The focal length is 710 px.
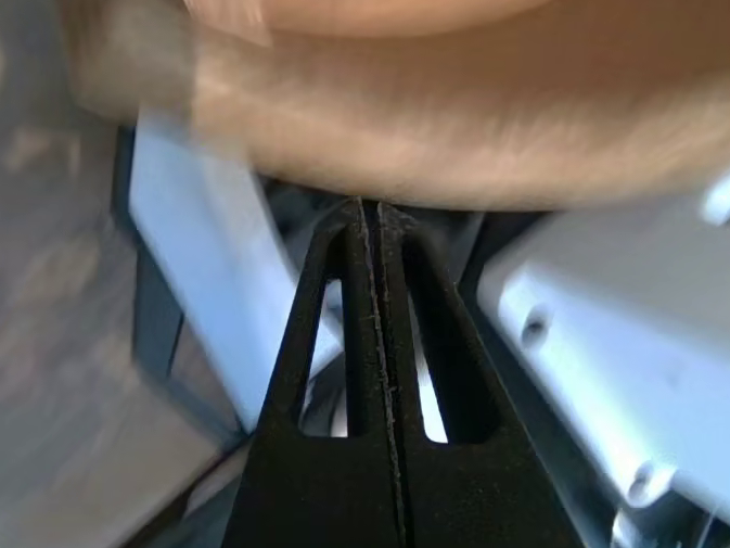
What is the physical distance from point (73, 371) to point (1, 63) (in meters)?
0.335

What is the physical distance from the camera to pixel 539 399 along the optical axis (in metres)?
0.313

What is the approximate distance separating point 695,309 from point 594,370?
0.236 feet

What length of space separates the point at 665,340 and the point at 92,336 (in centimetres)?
65.9

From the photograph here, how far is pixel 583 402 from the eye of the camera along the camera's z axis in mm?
305

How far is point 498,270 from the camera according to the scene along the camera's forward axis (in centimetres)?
29.0

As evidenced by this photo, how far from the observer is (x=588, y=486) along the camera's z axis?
334mm

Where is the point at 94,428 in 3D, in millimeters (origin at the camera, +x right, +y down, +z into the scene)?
(-314, 178, 797)

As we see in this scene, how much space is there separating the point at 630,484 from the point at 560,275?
12.0cm

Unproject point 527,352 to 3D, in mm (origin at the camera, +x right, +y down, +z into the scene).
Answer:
(66, 32, 296)

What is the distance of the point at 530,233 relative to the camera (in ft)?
0.971

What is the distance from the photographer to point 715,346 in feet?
0.665

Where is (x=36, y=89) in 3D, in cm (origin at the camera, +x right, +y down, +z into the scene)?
(-30.7, -17.2, 62.7)

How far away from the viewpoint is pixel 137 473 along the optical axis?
0.842 metres

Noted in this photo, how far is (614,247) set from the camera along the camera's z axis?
0.257 metres

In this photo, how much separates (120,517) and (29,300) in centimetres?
31.8

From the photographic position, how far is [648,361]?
0.238m

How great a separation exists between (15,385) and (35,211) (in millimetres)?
203
